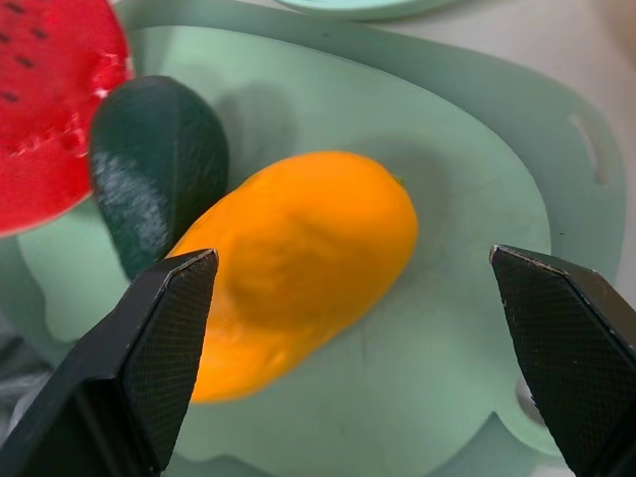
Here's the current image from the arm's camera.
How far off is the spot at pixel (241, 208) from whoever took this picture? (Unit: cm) 11.3 centimetres
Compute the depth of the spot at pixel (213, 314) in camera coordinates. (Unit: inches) 4.3 inches
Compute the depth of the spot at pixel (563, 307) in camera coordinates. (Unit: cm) 7.3 centimetres
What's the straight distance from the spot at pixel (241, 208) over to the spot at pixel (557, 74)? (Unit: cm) 12.6 centimetres
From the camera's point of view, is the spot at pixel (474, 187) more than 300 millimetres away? no
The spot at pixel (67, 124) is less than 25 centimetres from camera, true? yes
